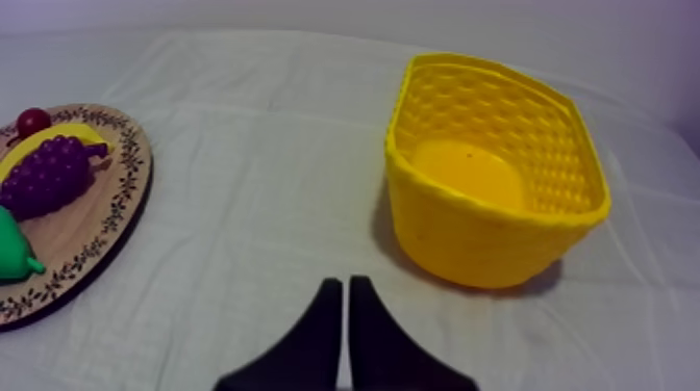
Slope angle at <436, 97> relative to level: 82°
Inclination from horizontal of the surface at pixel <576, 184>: 78°
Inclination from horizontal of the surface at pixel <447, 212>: 80°
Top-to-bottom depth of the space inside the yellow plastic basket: 10 centimeters
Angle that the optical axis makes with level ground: 46°
